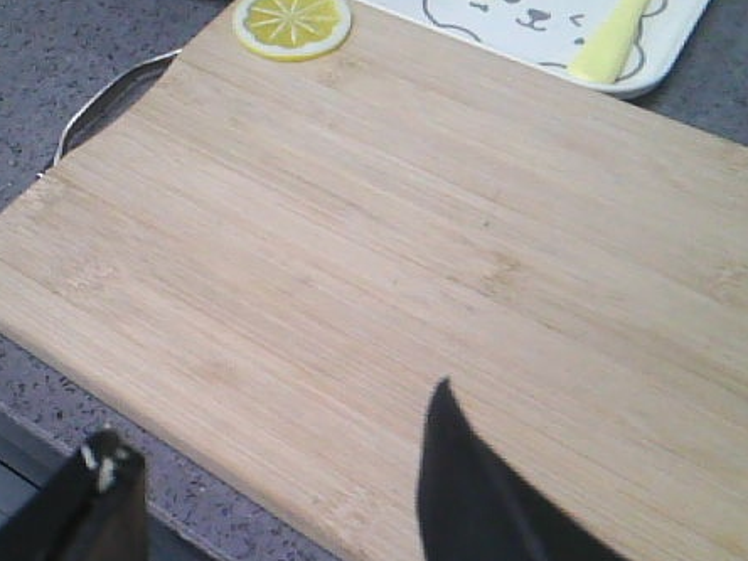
Input: How far forward is the wooden cutting board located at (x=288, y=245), measured from the fingertips along where the gripper points, in centimeters? Number only.
Output: 22
Input: Across and up/down, how far is the yellow lemon from where the TCP is pointing, in centimeters? Number only. Use signs: + is right and up.
Output: (1, 4)
Input: Are the gripper and the wooden cutting board aligned to within 2 centimeters?
Output: no
